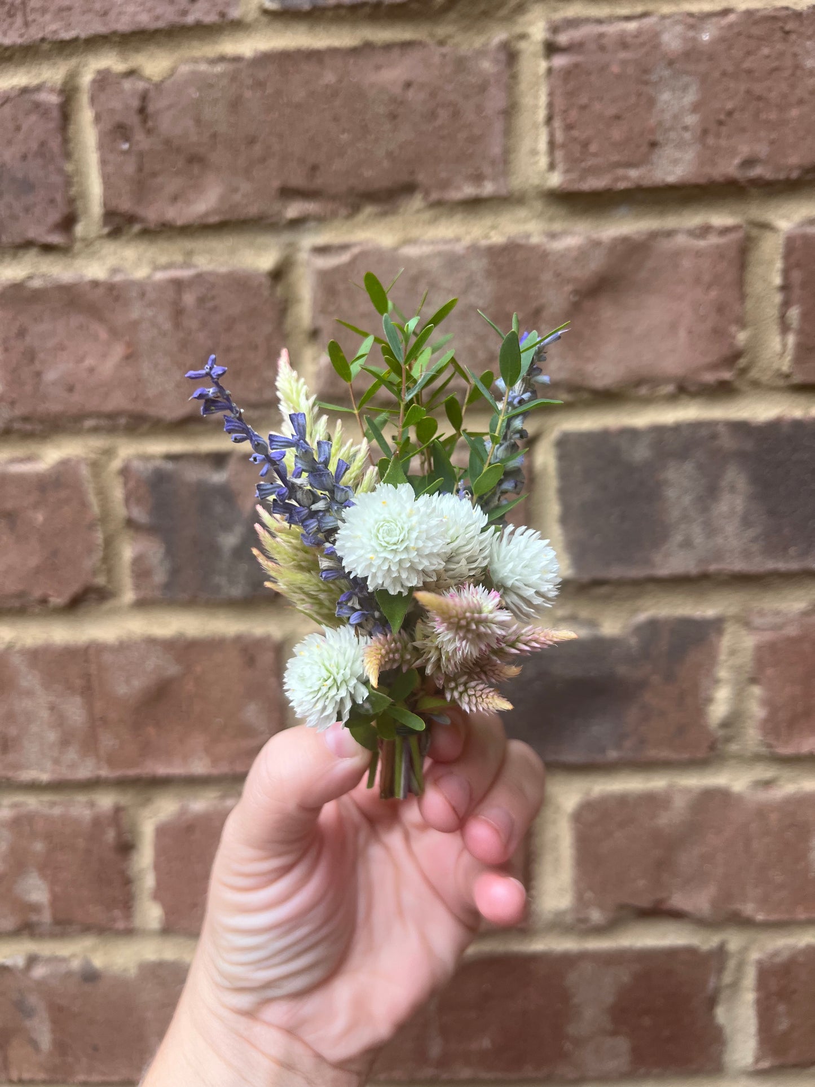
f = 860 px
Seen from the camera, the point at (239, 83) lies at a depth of 32.7 centimeters.
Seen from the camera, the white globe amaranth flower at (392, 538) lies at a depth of 22.1 centimeters.
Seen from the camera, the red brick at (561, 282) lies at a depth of 33.3 centimeters.
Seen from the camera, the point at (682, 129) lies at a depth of 32.4 centimeters.
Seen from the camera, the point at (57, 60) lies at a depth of 33.2 centimeters.
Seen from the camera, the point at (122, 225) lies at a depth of 34.1 centimeters.
